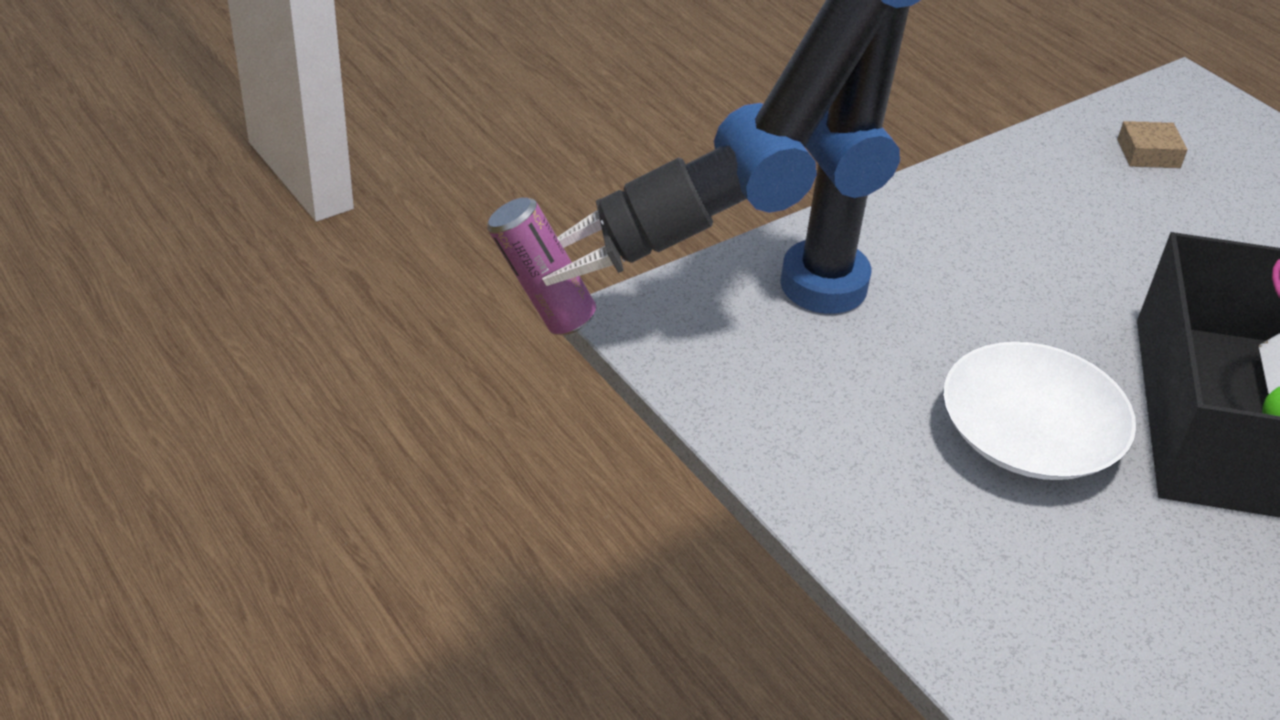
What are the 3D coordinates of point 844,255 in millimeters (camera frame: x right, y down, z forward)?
(211, -108, 1519)

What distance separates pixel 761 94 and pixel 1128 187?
1.923m

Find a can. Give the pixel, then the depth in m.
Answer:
[538, 260], 1.384 m

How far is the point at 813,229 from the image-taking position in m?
1.512

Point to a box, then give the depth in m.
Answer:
(1152, 144), 1.770 m

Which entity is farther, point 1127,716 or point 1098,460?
point 1098,460

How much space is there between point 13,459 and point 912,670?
1.912m

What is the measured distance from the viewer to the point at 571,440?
269.8 cm

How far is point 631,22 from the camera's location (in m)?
3.821

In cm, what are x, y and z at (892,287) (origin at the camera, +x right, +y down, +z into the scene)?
(27.3, -7.9, 158.8)

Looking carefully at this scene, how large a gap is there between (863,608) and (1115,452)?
0.306 m

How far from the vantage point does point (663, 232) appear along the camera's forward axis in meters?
1.373

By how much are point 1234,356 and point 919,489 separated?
0.412 meters

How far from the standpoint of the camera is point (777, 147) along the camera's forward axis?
1337 millimetres

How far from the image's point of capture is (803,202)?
10.768 ft

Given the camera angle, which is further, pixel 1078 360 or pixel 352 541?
pixel 352 541

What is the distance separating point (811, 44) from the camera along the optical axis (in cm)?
133.0

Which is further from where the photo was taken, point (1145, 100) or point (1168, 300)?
point (1145, 100)

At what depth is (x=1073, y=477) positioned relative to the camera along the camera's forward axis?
1346 mm
